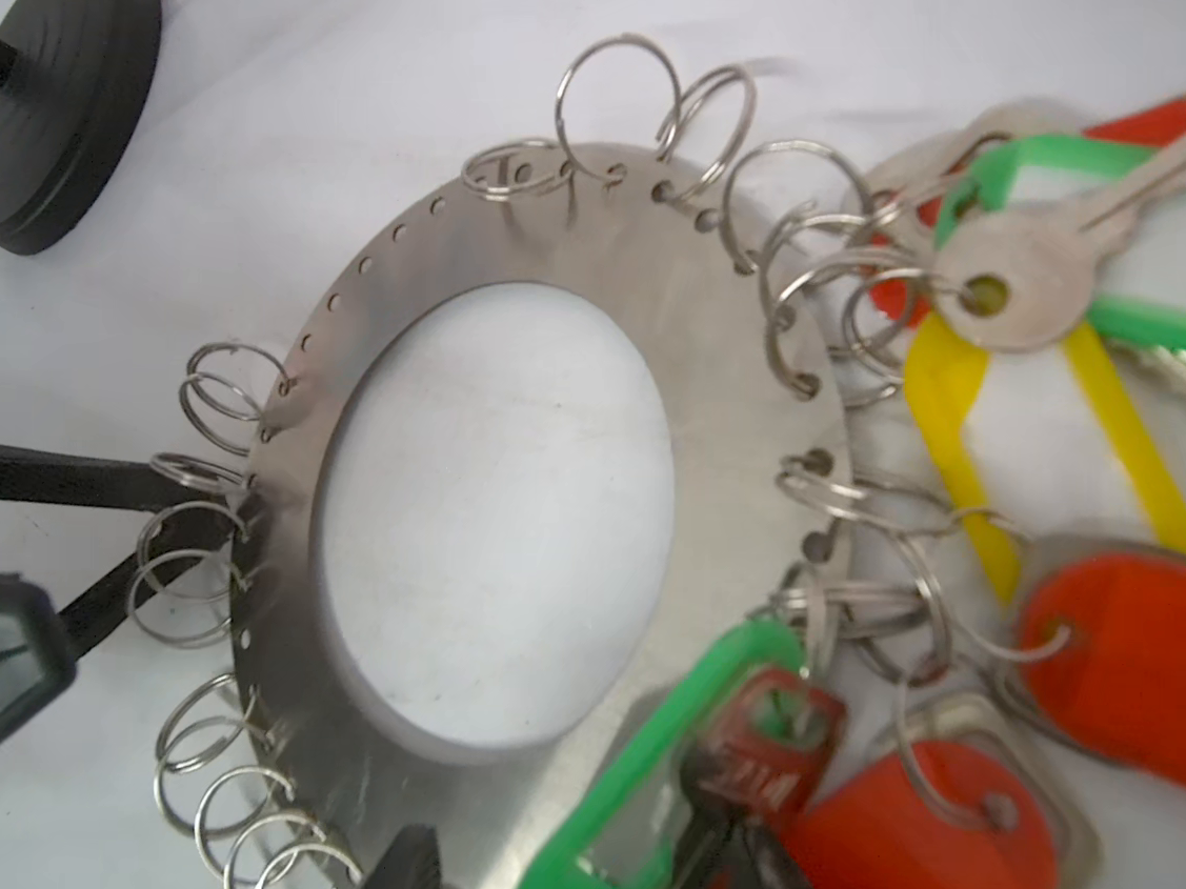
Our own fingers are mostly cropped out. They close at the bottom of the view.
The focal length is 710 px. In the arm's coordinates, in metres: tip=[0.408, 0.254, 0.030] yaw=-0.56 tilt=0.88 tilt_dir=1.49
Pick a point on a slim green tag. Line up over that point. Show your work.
Slim green tag: pixel (643, 791)
Going straight down, the gripper lands at: (573, 863)
Error right in the picture ≈ 0.009 m
Error up in the picture ≈ 0.009 m
Picture right, in the arm's axes = (cos(yaw), sin(yaw)) = (cos(-0.56), sin(-0.56)) = (0.847, -0.531)
Picture up, in the arm's axes = (-sin(yaw), cos(yaw)) = (0.531, 0.847)
Move = error right × picture right + error up × picture up = 0.009 × (0.847, -0.531) + 0.009 × (0.531, 0.847) = (0.012, 0.003) m
Target = tip + move = (0.408, 0.254) + (0.012, 0.003) = (0.420, 0.257) m
Length of the move = √(0.012² + 0.003²) = 0.012 m
Lined up before the move (within 0.02 m)? 0.012 < 0.02, so yes
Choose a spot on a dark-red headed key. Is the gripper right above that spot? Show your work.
Dark-red headed key: pixel (769, 754)
Going straight down, the gripper lands at: (573, 863)
Error right in the picture ≈ 0.026 m
Error up in the picture ≈ 0.014 m
Picture right, in the arm's axes = (cos(yaw), sin(yaw)) = (cos(-0.56), sin(-0.56)) = (0.847, -0.531)
Picture up, in the arm's axes = (-sin(yaw), cos(yaw)) = (0.531, 0.847)
Move = error right × picture right + error up × picture up = 0.026 × (0.847, -0.531) + 0.014 × (0.531, 0.847) = (0.029, -0.002) m
Target = tip + move = (0.408, 0.254) + (0.029, -0.002) = (0.437, 0.252) m
Length of the move = √(0.029² + (-0.002)²) = 0.029 m
Lined up (within 0.02 m)? 0.029 ≥ 0.02, so no
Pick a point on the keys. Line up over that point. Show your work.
Keys: pixel (1017, 291)
Going straight down, the gripper lands at: (573, 863)
Error right in the picture ≈ 0.063 m
Error up in the picture ≈ 0.068 m
Picture right, in the arm's axes = (cos(yaw), sin(yaw)) = (cos(-0.56), sin(-0.56)) = (0.847, -0.531)
Picture up, in the arm's axes = (-sin(yaw), cos(yaw)) = (0.531, 0.847)
Move = error right × picture right + error up × picture up = 0.063 × (0.847, -0.531) + 0.068 × (0.531, 0.847) = (0.089, 0.024) m
Target = tip + move = (0.408, 0.254) + (0.089, 0.024) = (0.497, 0.278) m
Length of the move = √(0.089² + 0.024²) = 0.092 m
Lined up before the move (within 0.02 m)? 0.092 ≥ 0.02, so no
